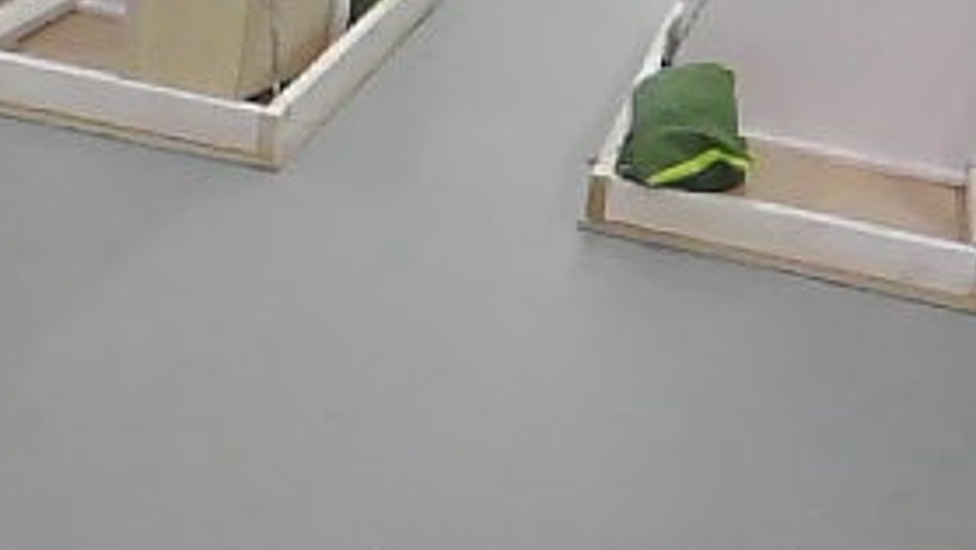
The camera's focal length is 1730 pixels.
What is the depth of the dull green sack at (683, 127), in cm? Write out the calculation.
Real span ~ 17.4 cm
Endpoints: (631, 127), (736, 127)
Apparent span = 736 - 631 = 105 px
Distance = focal length * real span / apparent span = 1730 * 17.4 / 105 = 286.7 cm
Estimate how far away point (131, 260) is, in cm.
243.5
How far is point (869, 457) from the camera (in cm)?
221.1
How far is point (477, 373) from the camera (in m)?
2.28
